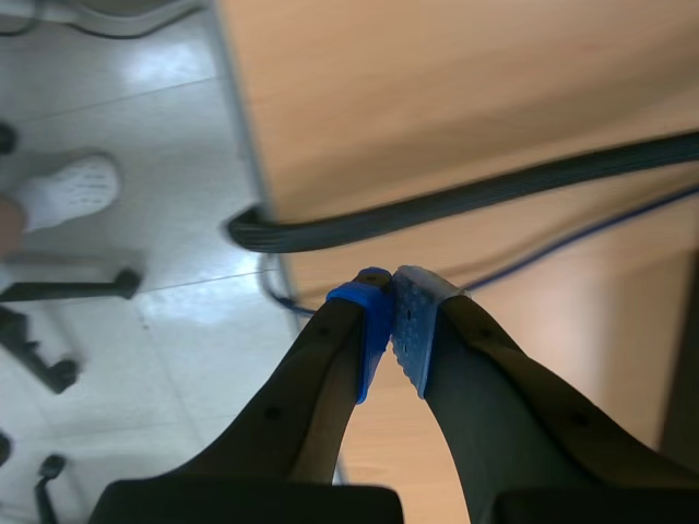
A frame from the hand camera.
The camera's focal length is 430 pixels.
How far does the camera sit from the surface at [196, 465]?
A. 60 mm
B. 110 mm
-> A.
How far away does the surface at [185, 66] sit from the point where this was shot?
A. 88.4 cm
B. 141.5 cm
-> A.
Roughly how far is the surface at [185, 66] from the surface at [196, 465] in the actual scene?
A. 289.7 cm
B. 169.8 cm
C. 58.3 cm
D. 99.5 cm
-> D.
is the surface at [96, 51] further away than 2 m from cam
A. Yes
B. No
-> B.
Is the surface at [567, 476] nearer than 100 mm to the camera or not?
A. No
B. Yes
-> B.
